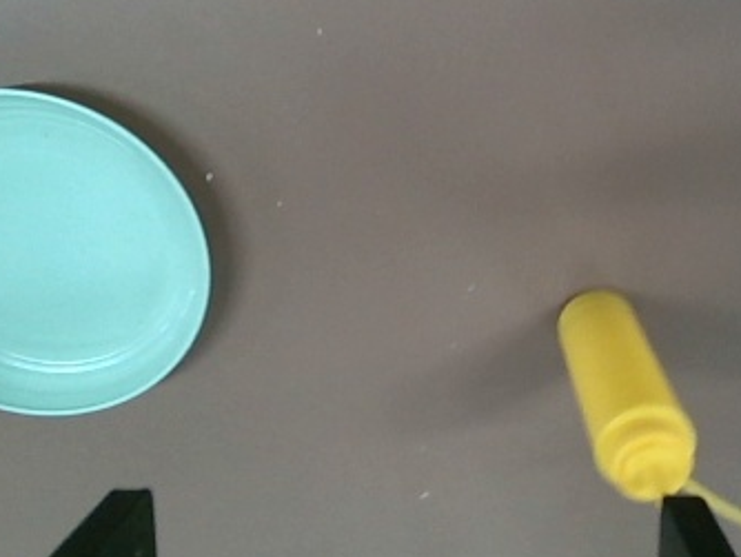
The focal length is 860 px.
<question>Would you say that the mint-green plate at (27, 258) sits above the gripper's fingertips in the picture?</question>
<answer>yes</answer>
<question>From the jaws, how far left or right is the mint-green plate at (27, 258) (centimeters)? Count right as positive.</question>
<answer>-24.6</answer>
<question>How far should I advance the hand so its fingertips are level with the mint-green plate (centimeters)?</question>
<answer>33.8</answer>
